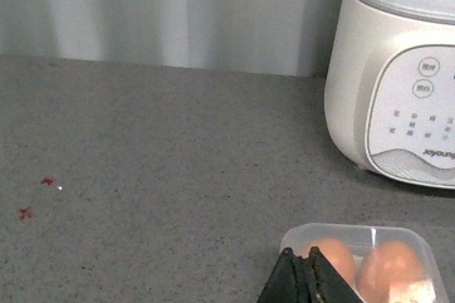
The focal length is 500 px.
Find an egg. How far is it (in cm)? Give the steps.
Pixel: (342, 254)
Edge pixels: (313, 241), (355, 269)
Size in pixels = √((355 − 313)² + (269 − 241)²) = 50 px
Real size ≈ 3.3 cm
Depth = focal length × real size ÷ size in pixels = 500 × 3.3 ÷ 50 = 33.0 cm
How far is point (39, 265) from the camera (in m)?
0.369
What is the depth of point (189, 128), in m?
0.559
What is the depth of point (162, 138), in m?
0.539
